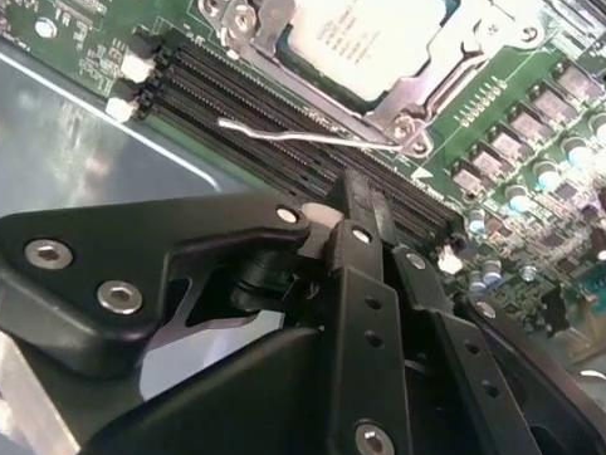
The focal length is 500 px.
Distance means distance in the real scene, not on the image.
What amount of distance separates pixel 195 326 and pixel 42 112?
13.8 cm

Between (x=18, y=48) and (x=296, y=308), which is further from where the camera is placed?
(x=18, y=48)

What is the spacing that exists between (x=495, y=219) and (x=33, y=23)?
20.6 centimetres

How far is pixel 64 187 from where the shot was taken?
18.3 centimetres

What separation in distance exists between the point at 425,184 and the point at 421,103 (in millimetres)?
42

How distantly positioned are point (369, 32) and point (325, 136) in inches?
1.91

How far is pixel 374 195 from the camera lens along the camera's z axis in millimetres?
156

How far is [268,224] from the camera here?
10.9 centimetres

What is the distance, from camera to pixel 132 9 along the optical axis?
0.611 ft

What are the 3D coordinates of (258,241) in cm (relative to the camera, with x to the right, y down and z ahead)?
(-0.9, 0.3, 10.6)

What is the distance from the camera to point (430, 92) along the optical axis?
17.8cm

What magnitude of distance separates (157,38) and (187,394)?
0.149 metres

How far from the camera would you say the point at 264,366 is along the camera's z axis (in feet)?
0.258

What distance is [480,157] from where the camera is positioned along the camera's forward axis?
0.190 metres

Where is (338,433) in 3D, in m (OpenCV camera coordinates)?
(0.005, 0.026, 0.064)

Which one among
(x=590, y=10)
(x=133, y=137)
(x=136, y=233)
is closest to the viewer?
(x=136, y=233)

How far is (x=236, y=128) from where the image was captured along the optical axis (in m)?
0.209

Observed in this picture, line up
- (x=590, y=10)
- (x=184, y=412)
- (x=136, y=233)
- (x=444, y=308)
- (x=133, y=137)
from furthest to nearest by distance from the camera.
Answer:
1. (x=133, y=137)
2. (x=590, y=10)
3. (x=444, y=308)
4. (x=136, y=233)
5. (x=184, y=412)

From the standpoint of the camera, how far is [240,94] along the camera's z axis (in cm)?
19.8

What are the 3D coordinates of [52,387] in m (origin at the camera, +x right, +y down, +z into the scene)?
(-0.034, 0.022, 0.069)

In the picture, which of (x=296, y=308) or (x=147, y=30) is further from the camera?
(x=147, y=30)

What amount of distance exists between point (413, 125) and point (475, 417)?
0.428 ft
